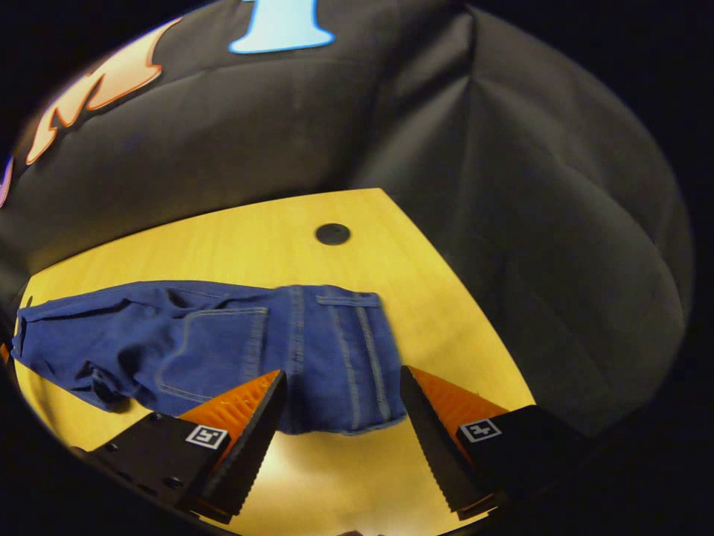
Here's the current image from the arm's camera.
<question>10cm: is the jeans seen at (x=213, y=342) farther than that from the camera?</question>
<answer>Yes</answer>
<question>10cm: is the waistband seen at (x=369, y=357) farther than that from the camera?</question>
<answer>Yes</answer>
<question>7cm: is the spot at pixel (x=401, y=418) farther than that from the camera?</question>
<answer>Yes</answer>
<question>10cm: is the spot at pixel (x=265, y=266) farther than that from the camera?</question>
<answer>Yes</answer>
<question>20cm: is the spot at pixel (x=488, y=404) farther than that from the camera?</question>
<answer>No</answer>
<question>12cm: is the spot at pixel (x=449, y=353) farther than that from the camera?</question>
<answer>Yes</answer>
